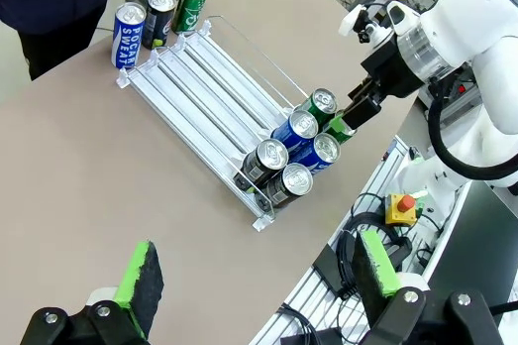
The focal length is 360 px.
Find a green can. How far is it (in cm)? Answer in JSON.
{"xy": [321, 104], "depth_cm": 59.4}
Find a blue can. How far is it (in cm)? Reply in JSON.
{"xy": [299, 129], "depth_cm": 55.8}
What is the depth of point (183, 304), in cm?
52.6
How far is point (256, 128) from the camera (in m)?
0.698
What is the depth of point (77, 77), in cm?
62.3
